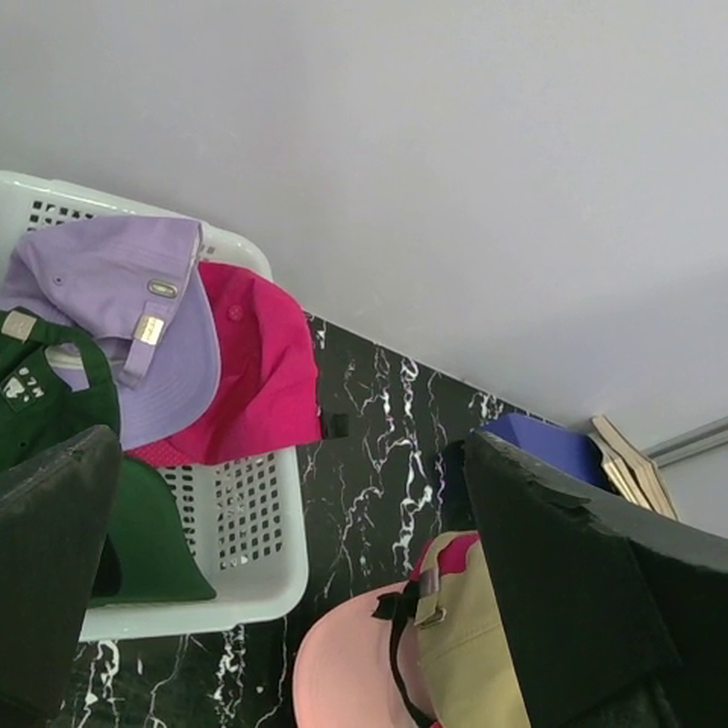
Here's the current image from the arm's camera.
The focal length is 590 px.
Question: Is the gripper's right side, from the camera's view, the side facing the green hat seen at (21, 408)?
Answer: no

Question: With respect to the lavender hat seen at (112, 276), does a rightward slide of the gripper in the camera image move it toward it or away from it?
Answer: away from it

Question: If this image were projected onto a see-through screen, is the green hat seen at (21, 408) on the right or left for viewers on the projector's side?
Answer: left

